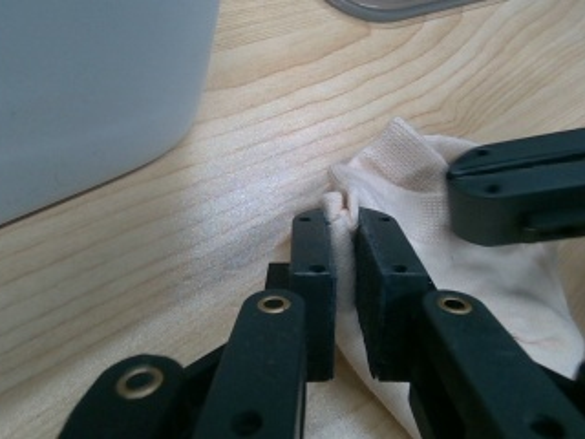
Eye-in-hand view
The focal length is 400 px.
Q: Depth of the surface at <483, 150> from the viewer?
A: 9.3 centimeters.
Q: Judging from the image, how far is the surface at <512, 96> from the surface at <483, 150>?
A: 15.3 centimeters.
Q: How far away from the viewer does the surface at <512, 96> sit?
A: 21.5 centimeters.
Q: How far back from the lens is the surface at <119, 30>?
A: 7.6 centimeters.
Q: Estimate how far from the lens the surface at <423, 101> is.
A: 18.9 centimeters.
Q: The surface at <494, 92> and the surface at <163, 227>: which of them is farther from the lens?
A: The surface at <494, 92>.
